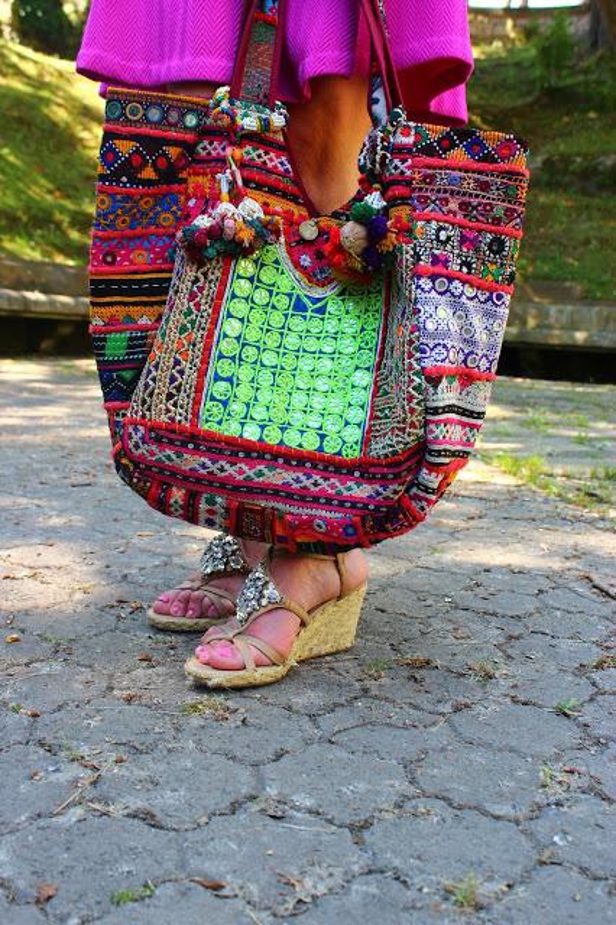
Calculate the distance from the stone paving block at <274, 857> to the wedge sandal at <307, 642>.
1) 0.77 metres
2) 0.43 metres
=> 2) 0.43 metres
Estimate the distance between the camera and the stone paving block at <274, 857>.
1) 1.36 metres
2) 0.71 metres
3) 4.90 metres
4) 2.58 metres
=> 1) 1.36 metres
